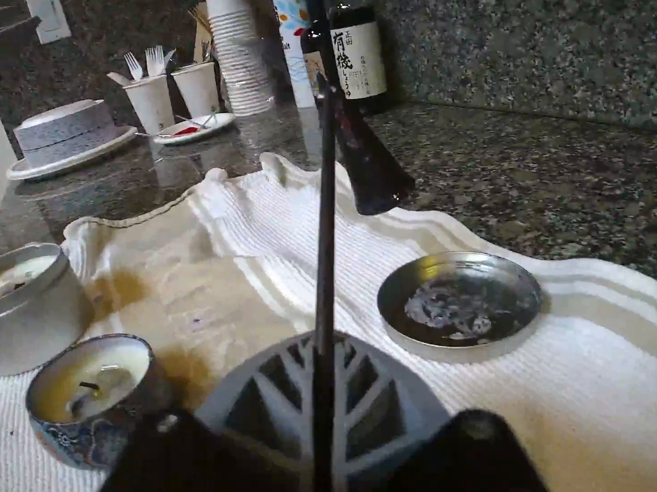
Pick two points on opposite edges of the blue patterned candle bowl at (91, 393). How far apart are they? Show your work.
Real size ≈ 6.1 cm
Opposite edges: (45, 447), (149, 345)
Size in the image = √((149 - 45)² + (447 - 345)²) = 146 px
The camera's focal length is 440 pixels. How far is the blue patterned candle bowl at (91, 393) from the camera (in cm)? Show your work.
Depth = focal length · real size / size in the image = 440 · 6.1 / 146 = 18.4 cm
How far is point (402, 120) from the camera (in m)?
0.595
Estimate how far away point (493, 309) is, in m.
0.216
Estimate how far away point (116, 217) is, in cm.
48.0
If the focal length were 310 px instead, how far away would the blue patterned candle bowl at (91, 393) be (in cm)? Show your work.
Depth = focal length · real size / size in the image = 310 · 6.1 / 146 = 13.0 cm
